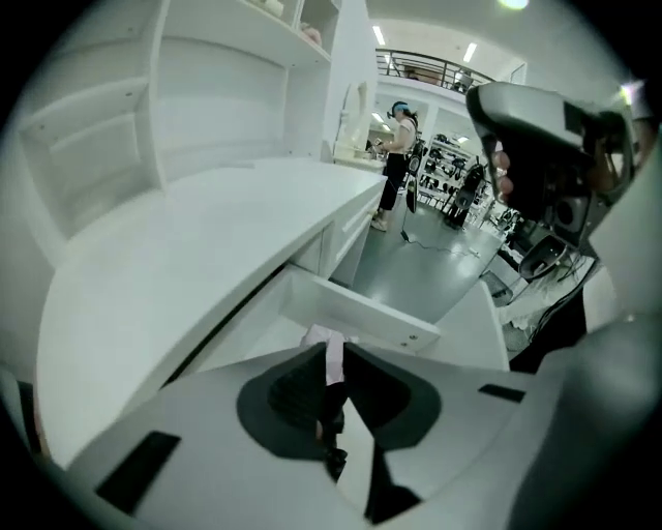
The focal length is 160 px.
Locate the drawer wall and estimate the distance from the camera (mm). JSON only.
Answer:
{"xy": [363, 317], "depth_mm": 282}

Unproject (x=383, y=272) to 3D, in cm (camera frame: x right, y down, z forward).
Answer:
(47.9, 6.6, 142.2)

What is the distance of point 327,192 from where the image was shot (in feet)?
1.080

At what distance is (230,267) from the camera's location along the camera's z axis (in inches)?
5.63

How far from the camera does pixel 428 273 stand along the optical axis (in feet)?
4.903

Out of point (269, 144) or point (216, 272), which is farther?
point (269, 144)

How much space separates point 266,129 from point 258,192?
24.88 inches

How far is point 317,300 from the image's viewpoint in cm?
29.3

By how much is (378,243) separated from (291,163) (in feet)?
4.588

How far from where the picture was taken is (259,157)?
2.138 feet

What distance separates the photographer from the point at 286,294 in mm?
284

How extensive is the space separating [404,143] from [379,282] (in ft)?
4.998

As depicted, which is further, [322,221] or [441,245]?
[441,245]

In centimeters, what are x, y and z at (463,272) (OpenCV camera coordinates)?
(162.6, 8.7, 159.5)

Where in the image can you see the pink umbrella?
(322, 336)

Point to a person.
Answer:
(395, 154)

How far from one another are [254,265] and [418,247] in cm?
207.8

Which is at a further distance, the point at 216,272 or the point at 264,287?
the point at 264,287

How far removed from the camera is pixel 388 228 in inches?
83.18

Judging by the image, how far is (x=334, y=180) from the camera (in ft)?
1.385
